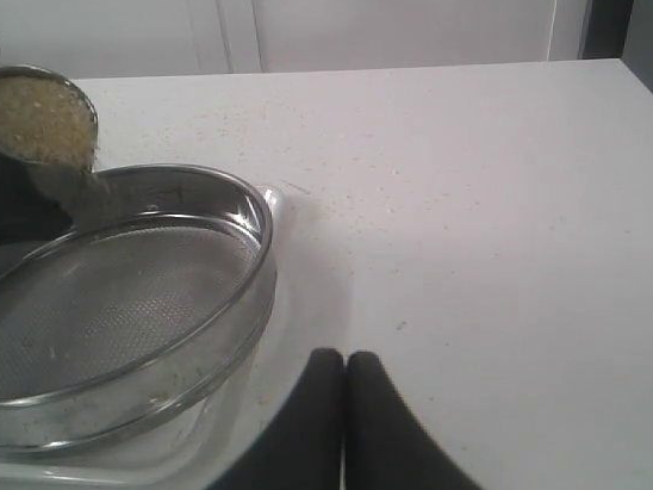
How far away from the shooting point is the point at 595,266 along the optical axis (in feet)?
1.290

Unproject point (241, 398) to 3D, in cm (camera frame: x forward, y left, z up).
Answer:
(33.4, 4.8, -8.6)

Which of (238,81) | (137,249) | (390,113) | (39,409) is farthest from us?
(238,81)

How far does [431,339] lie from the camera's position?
0.356 m

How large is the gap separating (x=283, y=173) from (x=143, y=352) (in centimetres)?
22.9

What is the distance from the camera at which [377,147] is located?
21.62 inches

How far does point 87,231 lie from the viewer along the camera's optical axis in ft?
1.402

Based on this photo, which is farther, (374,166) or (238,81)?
(238,81)

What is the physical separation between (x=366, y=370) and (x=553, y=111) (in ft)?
1.771

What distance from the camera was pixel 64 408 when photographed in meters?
0.279

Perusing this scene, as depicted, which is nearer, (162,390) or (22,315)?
(162,390)

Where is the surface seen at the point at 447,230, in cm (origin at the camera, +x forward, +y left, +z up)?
(43.8, -9.1, 1.1)

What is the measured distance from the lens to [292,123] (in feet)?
1.986

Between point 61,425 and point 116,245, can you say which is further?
point 116,245

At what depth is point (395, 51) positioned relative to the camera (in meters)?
0.784

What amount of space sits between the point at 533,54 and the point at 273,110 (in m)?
0.377

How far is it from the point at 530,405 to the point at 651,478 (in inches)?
2.44

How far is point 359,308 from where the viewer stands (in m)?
0.382

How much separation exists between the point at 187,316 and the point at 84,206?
0.384 feet

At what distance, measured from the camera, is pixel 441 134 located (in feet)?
1.836

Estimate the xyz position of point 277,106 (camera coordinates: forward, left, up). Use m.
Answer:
(0.641, 0.054, 0.151)

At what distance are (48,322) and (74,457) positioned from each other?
0.314 feet

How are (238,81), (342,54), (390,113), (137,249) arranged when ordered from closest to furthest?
(137,249), (390,113), (238,81), (342,54)
